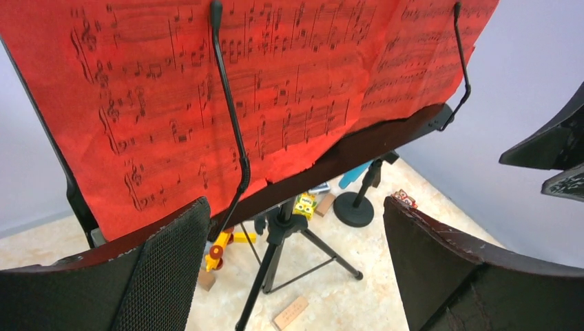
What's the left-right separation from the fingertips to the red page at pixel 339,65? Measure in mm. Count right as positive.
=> 31
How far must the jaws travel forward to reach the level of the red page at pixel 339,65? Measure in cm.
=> 11.4
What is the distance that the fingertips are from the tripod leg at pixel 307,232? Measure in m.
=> 0.339
